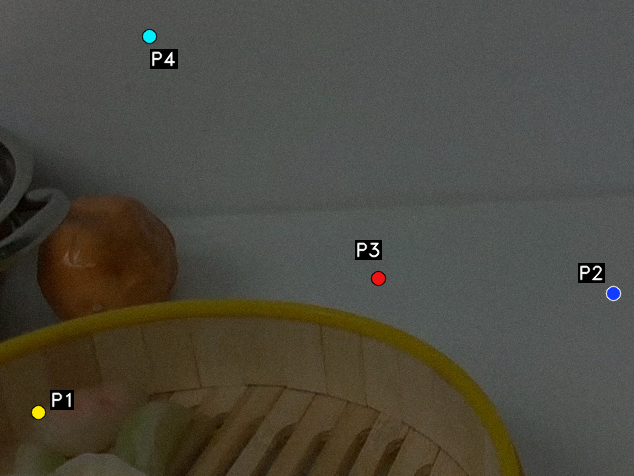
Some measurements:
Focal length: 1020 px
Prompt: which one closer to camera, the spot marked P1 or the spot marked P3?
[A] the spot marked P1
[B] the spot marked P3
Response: [A]

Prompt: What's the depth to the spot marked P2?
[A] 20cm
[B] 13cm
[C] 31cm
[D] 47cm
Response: [D]

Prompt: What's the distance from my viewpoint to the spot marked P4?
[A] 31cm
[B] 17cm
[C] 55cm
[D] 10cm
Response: [C]

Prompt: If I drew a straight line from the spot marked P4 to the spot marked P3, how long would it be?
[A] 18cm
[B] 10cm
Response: [A]

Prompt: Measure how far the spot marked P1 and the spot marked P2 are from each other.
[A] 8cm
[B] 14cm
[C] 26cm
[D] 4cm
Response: [C]

